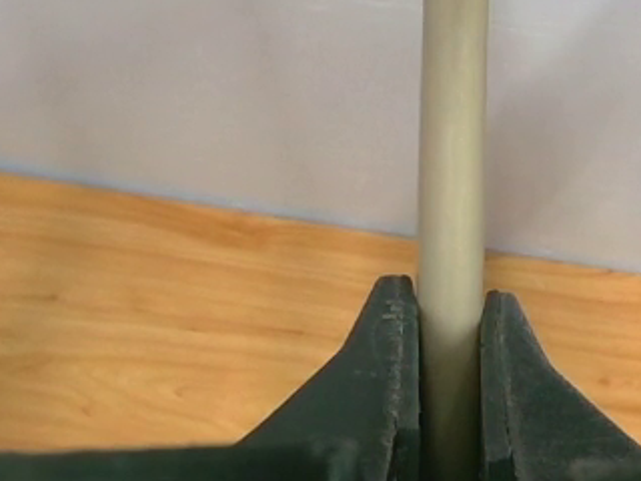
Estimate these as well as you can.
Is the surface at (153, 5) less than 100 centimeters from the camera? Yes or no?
yes

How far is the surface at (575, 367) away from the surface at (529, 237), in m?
0.105 meters

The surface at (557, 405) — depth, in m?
0.092 meters

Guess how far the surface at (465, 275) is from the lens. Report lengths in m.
0.123 meters

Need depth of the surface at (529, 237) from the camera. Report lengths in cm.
65.5 centimeters

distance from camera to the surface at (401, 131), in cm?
57.4 centimeters

